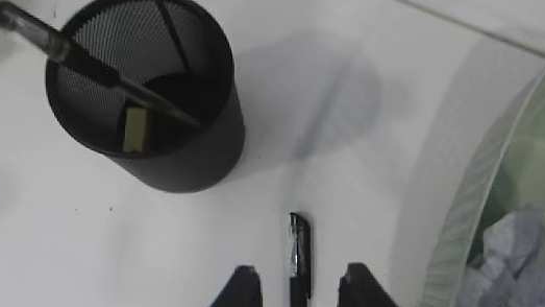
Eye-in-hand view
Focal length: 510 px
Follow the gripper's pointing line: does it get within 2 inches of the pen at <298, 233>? no
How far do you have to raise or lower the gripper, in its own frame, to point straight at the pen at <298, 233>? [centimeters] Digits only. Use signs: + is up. -8.9
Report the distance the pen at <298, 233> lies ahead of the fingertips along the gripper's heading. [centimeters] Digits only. 16.9
